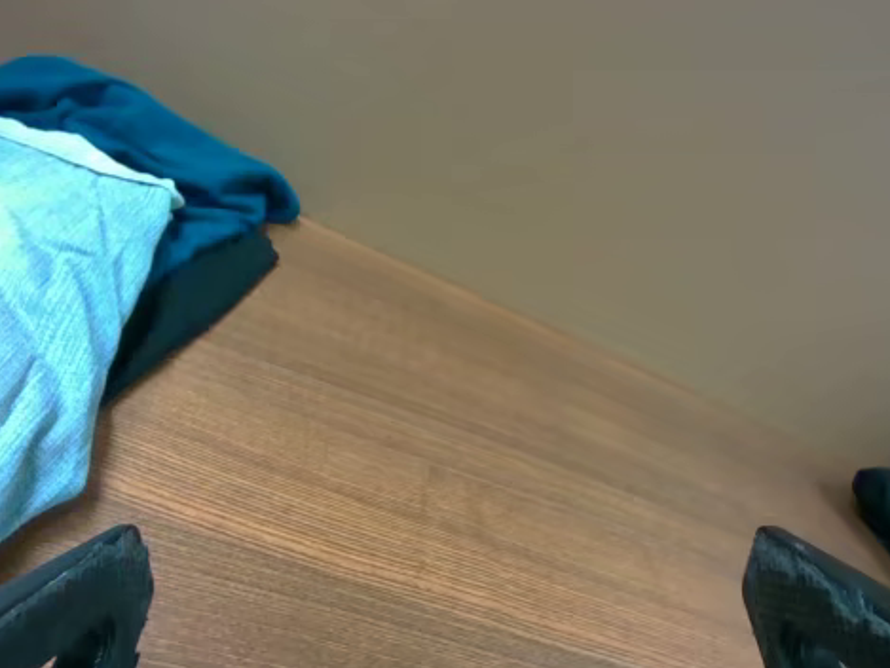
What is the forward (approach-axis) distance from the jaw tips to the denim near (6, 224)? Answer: about 229 mm
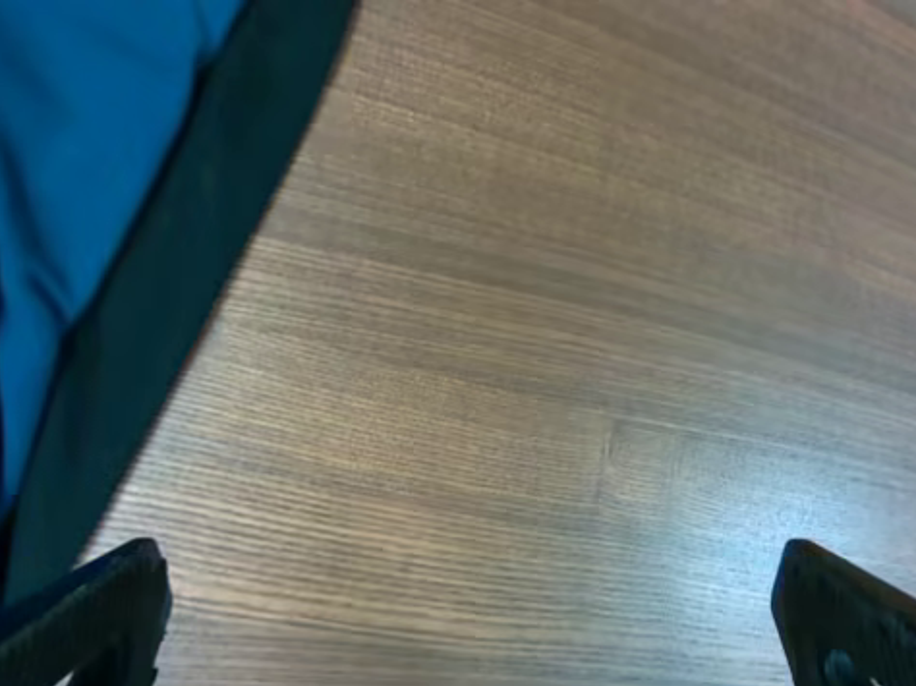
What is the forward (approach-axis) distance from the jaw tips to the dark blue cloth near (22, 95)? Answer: about 146 mm
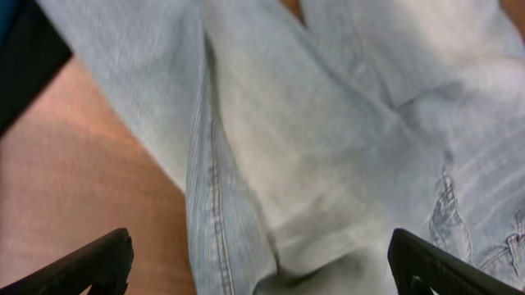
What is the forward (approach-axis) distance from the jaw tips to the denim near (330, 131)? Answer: about 142 mm
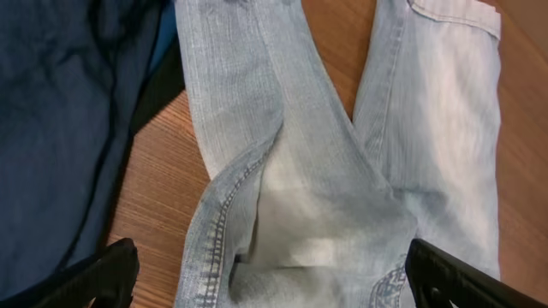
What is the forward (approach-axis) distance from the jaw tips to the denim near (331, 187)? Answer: about 126 mm
